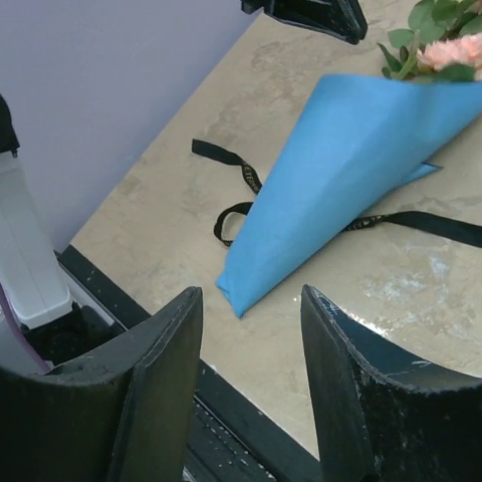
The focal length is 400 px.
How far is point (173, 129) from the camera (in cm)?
75.9
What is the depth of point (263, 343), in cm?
47.5
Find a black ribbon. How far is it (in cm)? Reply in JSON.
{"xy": [479, 236], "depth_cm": 42.9}
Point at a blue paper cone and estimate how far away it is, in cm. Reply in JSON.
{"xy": [363, 138], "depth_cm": 41.1}
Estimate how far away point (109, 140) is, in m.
0.73
